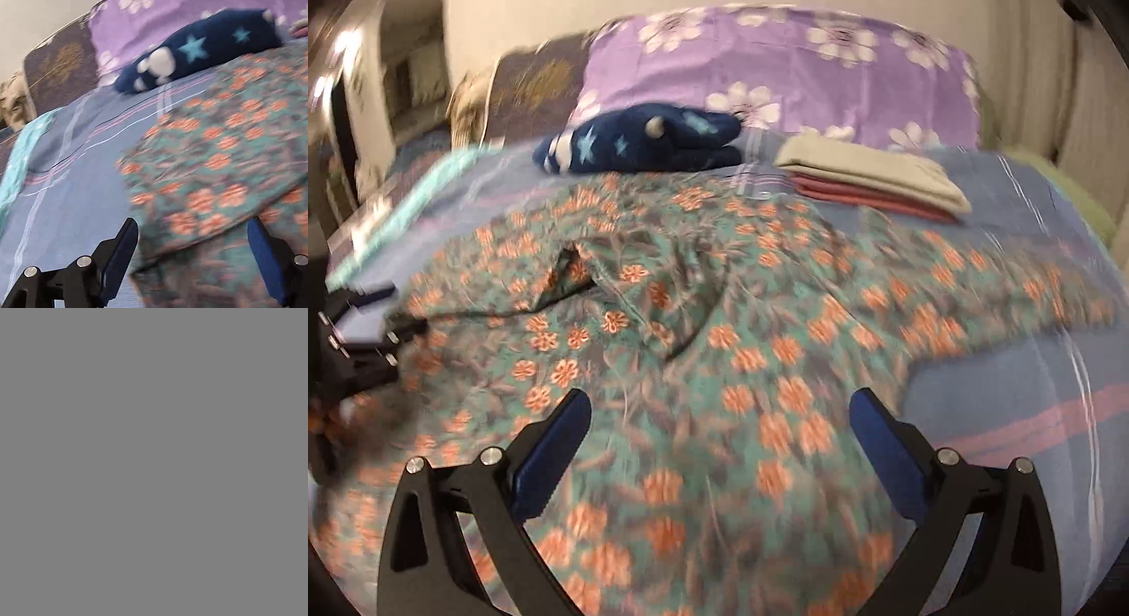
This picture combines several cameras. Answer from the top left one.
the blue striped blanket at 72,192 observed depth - 28.2 cm
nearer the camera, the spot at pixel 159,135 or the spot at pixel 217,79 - the spot at pixel 159,135
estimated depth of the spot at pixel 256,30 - 26.1 cm
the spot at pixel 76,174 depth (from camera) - 31.4 cm
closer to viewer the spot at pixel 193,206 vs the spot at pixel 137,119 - the spot at pixel 193,206
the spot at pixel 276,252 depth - 6.6 cm
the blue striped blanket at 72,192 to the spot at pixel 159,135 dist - 15.7 cm
